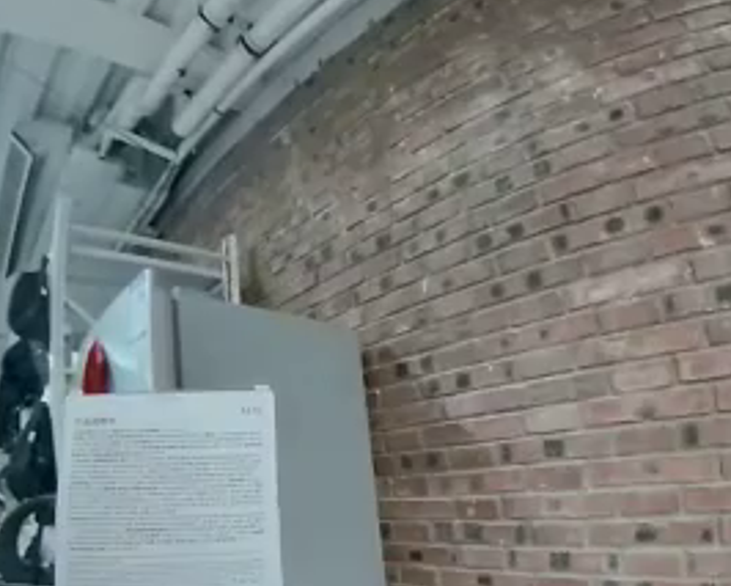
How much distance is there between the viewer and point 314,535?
2.392 ft

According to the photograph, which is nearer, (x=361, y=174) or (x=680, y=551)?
(x=680, y=551)

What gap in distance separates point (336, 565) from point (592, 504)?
21.70 inches

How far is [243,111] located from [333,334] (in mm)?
1214

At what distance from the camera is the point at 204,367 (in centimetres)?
68.4

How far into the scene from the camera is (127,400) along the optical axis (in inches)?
5.78

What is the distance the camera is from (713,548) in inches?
19.81

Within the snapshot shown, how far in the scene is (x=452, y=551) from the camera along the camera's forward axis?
811 mm

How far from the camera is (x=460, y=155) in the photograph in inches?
41.58

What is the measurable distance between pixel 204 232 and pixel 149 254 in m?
0.551

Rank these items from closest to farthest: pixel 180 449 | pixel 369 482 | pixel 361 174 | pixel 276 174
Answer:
1. pixel 180 449
2. pixel 369 482
3. pixel 361 174
4. pixel 276 174

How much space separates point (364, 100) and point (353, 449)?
3.437ft

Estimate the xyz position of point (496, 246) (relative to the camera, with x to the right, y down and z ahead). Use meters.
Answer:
(0.288, -0.112, 0.939)

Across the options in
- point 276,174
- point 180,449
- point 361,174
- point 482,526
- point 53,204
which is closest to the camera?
point 180,449

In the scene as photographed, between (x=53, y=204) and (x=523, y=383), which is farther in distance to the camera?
(x=53, y=204)

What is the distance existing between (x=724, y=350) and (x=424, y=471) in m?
0.681

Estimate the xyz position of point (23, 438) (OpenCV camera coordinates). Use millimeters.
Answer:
(-877, 300, 829)

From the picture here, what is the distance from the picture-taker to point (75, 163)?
170.0cm

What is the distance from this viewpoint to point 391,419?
101.1cm

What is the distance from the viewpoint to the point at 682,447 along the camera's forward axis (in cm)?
59.8

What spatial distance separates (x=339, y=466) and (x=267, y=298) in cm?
74.9

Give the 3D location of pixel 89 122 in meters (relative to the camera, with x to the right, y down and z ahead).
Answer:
(-1.277, -0.895, 1.845)

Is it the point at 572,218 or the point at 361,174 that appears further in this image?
the point at 361,174
